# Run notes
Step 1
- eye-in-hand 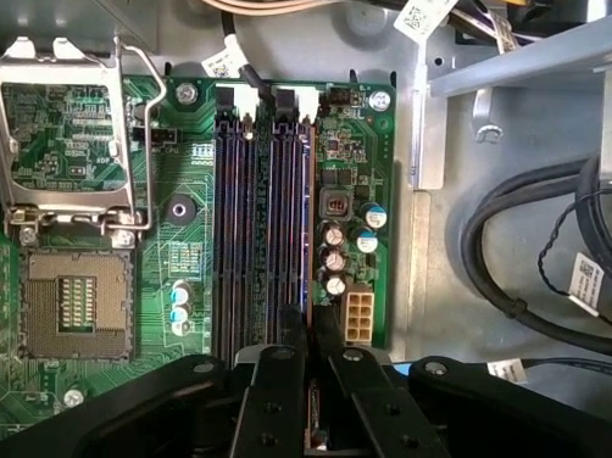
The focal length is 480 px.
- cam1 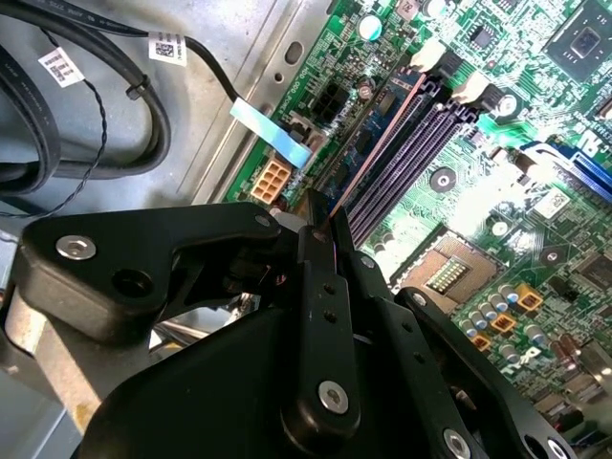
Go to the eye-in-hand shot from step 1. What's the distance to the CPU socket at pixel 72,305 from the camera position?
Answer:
18.0 centimetres
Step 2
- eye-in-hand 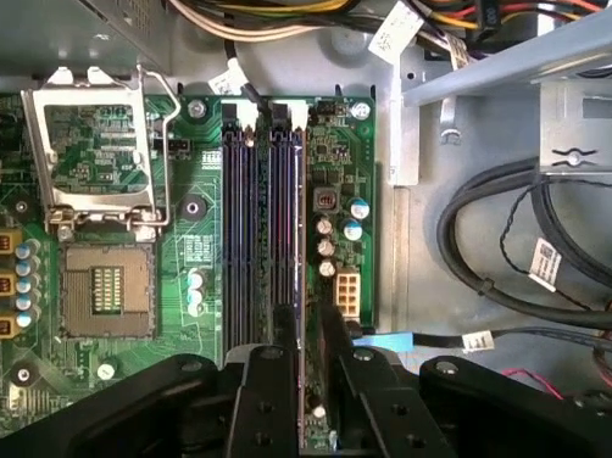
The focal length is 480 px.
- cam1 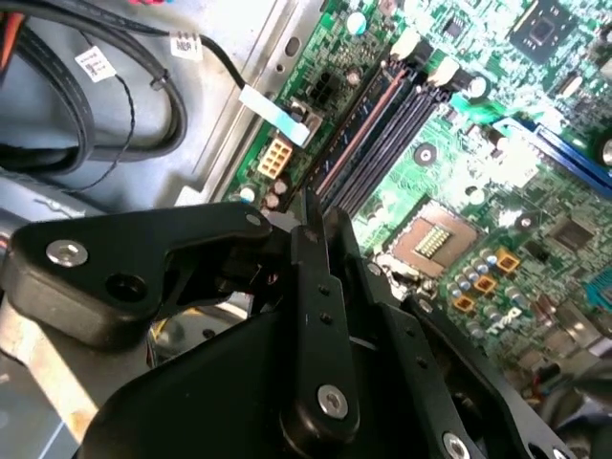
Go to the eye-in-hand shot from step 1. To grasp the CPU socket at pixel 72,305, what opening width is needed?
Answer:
4.0 centimetres
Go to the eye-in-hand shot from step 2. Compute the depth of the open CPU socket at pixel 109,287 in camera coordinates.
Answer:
21.1 centimetres
